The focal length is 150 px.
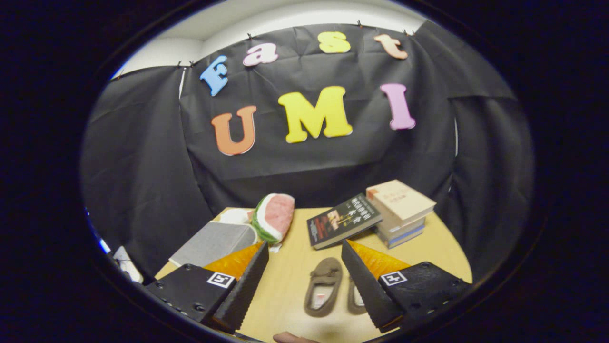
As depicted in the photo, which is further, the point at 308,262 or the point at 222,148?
the point at 222,148

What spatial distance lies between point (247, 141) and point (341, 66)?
748mm

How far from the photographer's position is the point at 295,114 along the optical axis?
0.754 m

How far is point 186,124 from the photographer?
82.2 centimetres

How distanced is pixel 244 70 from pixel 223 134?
1.684 ft

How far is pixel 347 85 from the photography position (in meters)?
0.676

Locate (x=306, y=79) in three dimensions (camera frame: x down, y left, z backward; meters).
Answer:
(-0.596, 0.015, -0.690)

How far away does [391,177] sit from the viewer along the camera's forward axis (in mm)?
792

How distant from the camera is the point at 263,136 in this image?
80.5 cm

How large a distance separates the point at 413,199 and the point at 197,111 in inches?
54.53

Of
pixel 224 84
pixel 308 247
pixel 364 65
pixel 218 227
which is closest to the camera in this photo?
pixel 218 227

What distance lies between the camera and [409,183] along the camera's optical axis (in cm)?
78.7

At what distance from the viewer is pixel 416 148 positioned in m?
0.723

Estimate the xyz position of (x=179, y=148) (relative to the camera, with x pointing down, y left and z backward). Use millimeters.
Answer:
(-216, 959, -807)

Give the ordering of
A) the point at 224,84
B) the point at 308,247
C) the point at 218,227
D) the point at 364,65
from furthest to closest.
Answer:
the point at 224,84 > the point at 364,65 > the point at 308,247 > the point at 218,227

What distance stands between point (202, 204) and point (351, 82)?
1370 mm

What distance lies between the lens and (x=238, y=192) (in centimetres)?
91.6

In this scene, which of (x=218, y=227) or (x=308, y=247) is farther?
(x=308, y=247)

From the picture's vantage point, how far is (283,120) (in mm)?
771

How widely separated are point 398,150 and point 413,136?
145 mm

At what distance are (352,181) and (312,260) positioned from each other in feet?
1.748

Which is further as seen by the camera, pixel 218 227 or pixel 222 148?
pixel 222 148

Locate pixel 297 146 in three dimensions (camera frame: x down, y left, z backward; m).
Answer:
(-0.166, 0.060, -0.801)
